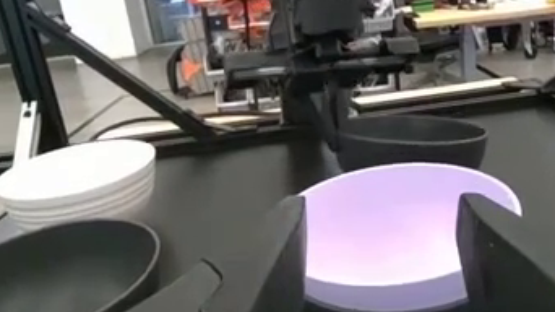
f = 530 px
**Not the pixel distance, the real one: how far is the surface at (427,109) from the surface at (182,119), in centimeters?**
approximately 37.2 centimeters

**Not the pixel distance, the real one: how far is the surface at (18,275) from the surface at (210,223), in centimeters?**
approximately 20.4 centimeters

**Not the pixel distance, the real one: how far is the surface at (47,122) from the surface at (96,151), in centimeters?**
approximately 20.8 centimeters

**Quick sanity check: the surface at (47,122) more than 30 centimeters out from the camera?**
yes

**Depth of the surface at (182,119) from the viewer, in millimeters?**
approximately 812 millimeters

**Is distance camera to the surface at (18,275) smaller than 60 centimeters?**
yes

